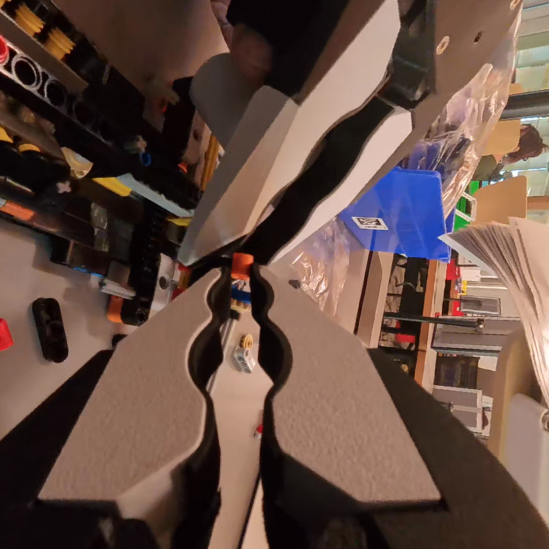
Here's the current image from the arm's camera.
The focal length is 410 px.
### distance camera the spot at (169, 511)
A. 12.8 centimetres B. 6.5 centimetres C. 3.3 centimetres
B. 6.5 centimetres

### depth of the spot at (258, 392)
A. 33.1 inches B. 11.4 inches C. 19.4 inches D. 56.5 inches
B. 11.4 inches

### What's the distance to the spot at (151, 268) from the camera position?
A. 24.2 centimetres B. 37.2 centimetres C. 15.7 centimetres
C. 15.7 centimetres

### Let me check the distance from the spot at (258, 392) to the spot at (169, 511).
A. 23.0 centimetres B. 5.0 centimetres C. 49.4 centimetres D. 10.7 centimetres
A. 23.0 centimetres

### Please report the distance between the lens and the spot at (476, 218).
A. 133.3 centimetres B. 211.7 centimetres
B. 211.7 centimetres

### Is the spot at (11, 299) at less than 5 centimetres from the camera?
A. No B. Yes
A. No

